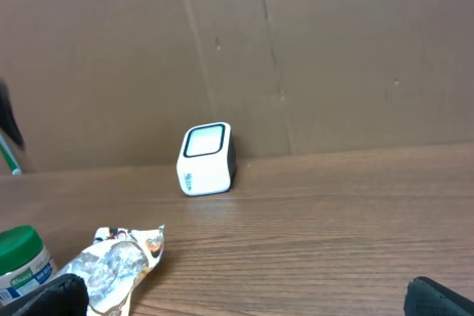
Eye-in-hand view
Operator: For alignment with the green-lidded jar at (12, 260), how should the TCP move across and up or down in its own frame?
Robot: 26.4 cm to the left and 17.3 cm down.
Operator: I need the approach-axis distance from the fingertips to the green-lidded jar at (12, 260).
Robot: ~21.9 cm.
